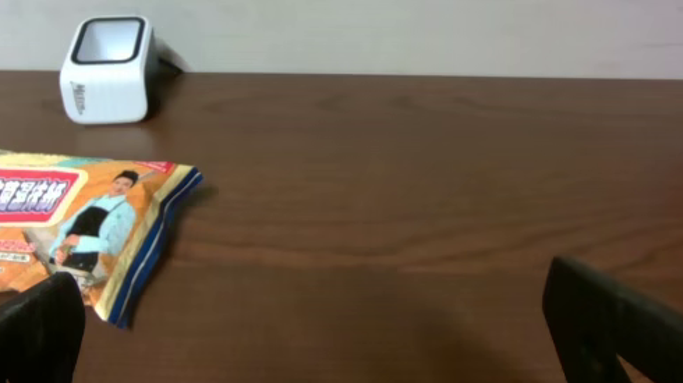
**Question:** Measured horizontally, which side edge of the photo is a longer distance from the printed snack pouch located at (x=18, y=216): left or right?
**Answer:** right

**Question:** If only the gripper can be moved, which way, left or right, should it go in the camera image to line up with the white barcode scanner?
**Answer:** left

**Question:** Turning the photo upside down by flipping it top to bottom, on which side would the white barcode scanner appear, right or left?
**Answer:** left

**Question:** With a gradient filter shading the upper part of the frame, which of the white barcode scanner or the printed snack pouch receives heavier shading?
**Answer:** the white barcode scanner

